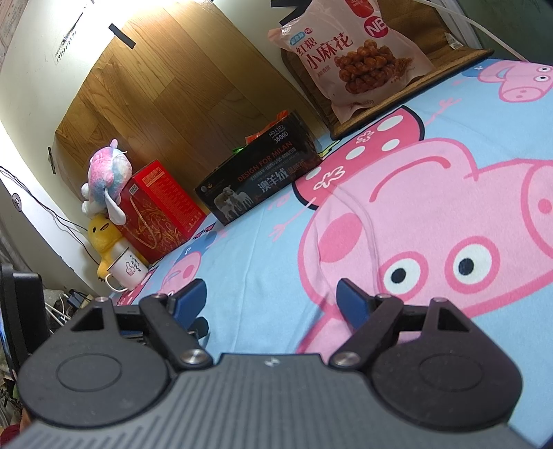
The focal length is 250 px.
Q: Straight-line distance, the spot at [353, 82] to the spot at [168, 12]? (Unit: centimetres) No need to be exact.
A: Around 45 centimetres, point to point.
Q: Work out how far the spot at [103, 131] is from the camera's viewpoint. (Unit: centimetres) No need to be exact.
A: Close to 59 centimetres.
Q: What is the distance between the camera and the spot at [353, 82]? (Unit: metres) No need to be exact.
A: Close to 0.39 metres.
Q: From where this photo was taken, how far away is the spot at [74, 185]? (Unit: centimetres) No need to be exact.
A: Around 70 centimetres.
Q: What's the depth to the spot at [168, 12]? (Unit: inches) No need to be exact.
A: Approximately 16 inches.
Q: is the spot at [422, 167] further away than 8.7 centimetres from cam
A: Yes
